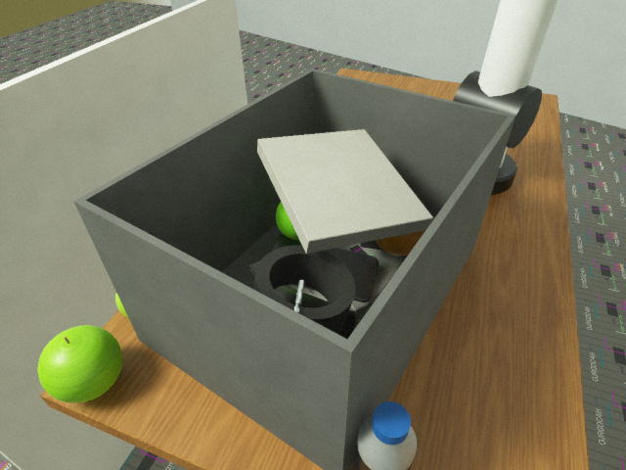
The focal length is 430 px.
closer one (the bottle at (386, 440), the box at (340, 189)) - the bottle
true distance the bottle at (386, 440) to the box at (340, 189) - 269 mm
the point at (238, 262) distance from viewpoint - 647 mm
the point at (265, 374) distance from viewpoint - 376 mm
